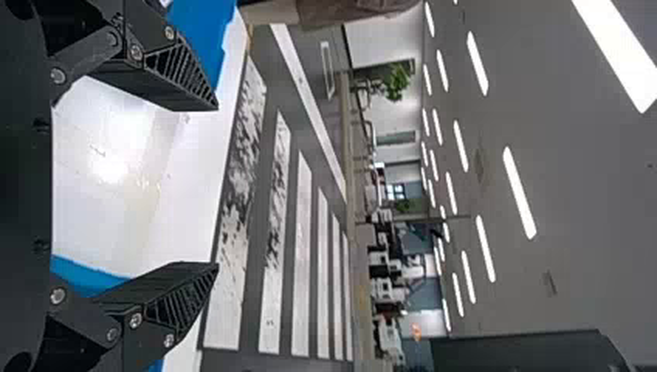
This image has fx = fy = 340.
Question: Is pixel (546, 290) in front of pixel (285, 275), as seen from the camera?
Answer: No

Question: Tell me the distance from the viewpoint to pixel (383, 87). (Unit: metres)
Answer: 10.14

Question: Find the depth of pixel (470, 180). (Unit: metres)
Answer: 7.20

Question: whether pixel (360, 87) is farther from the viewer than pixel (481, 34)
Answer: Yes

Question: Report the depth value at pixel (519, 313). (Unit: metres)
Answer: 5.09

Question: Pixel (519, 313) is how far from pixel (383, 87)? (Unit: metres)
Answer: 7.16

